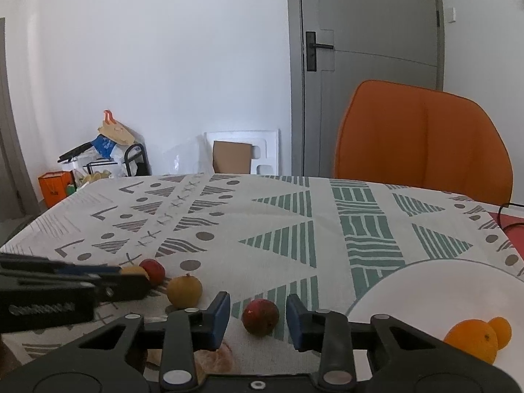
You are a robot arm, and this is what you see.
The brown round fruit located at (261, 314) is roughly 2.3 centimetres across.
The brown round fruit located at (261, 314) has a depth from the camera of 17.1 centimetres.
